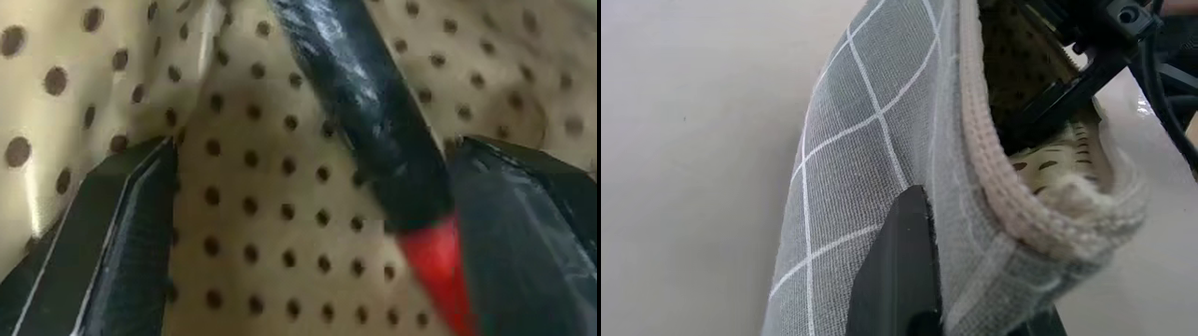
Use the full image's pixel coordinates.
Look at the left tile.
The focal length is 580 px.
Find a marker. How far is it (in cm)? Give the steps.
Pixel: (335, 66)
Edge pixels: (323, 107), (397, 69)
Size in pixels = √((397 - 323)² + (107 - 69)²) = 83 px
True size ≈ 1.7 cm
Distance = focal length × true size / size in pixels = 580 × 1.7 / 83 = 11.9 cm
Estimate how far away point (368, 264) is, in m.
0.12
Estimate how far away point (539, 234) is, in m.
0.07
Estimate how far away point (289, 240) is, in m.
0.12
